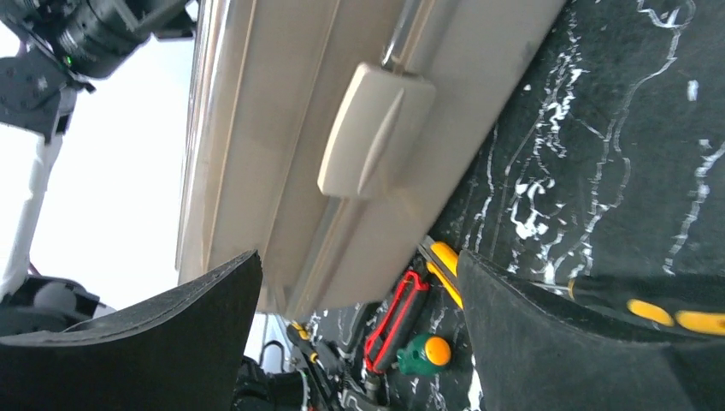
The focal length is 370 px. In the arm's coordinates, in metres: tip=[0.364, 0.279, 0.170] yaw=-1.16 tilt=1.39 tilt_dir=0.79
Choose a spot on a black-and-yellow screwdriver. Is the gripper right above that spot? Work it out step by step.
Black-and-yellow screwdriver: at (678, 300)
Going straight down, the gripper lands at: (592, 272)
Error right in the image ≈ 0.049 m
Error up in the image ≈ -0.018 m
Image right, in the arm's axes = (cos(yaw), sin(yaw)) = (cos(-1.16), sin(-1.16)) = (0.399, -0.917)
Image up, in the arm's axes = (-sin(yaw), cos(yaw)) = (0.917, 0.399)
Move = error right · image right + error up · image up = 0.049 · (0.399, -0.917) + (-0.018) · (0.917, 0.399) = (0.003, -0.052) m
Goal = tip + move = (0.364, 0.279) + (0.003, -0.052) = (0.367, 0.227) m
Distance to move = √(0.003² + (-0.052)²) = 0.052 m
Lined up (within 0.02 m)? 0.052 ≥ 0.02, so no
